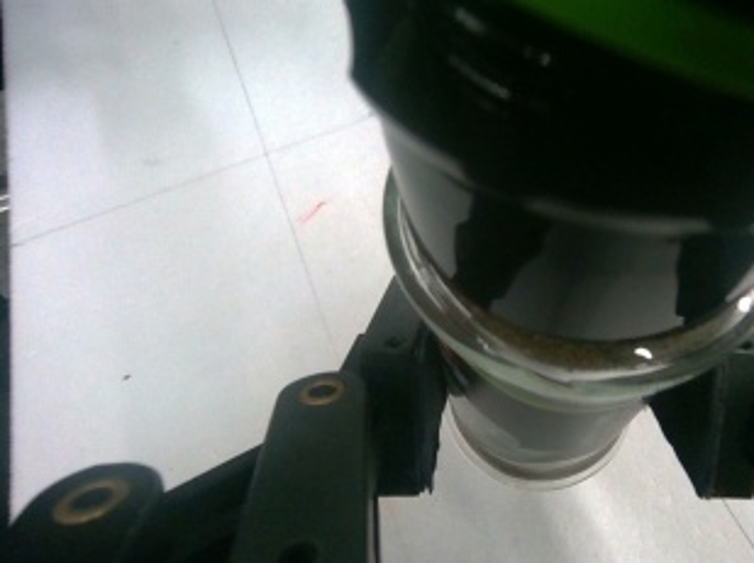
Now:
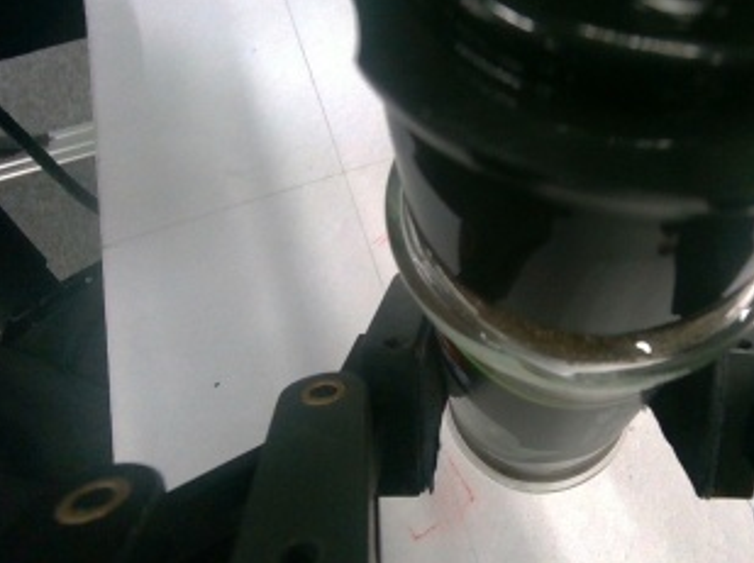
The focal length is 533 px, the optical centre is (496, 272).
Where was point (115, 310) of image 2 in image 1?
[21, 308]
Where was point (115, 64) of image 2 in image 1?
[29, 62]
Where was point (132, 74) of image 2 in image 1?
[47, 71]
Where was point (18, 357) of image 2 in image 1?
out of view
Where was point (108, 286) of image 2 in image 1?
[14, 284]
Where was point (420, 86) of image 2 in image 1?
on the gripper
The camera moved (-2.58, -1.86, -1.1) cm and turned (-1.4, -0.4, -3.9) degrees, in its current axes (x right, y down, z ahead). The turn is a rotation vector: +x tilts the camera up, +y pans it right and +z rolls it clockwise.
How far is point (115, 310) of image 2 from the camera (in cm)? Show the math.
Same point in image 1: (21, 308)
Lens distortion: small
Without the rotation = (21, 308) rotated by (1.4, 0.4, 3.9) degrees = (27, 263)
Parallax in x = 27 - 115 = -88 px
Pixels from centre = 27 - 496 = -469 px
Depth = (focal length × move right - pixels from centre × move ahead) / parallax = (533 × (-2.58) - (-469) × (-1.1)) / (-88) = (-1375.14 - 515.9) / (-88) = -1891.04 / (-88) = 21.5 cm
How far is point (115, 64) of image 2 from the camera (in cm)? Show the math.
Same point in image 1: (29, 62)
Lens distortion: small
Without the rotation = (29, 62) rotated by (1.4, 0.4, 3.9) degrees = (46, 17)
Parallax in x = 46 - 115 = -69 px
Pixels from centre = 46 - 496 = -450 px
Depth = (focal length × move right - pixels from centre × move ahead) / parallax = (533 × (-2.58) - (-450) × (-1.1)) / (-69) = (-1375.14 - 495) / (-69) = -1870.14 / (-69) = 27.1 cm
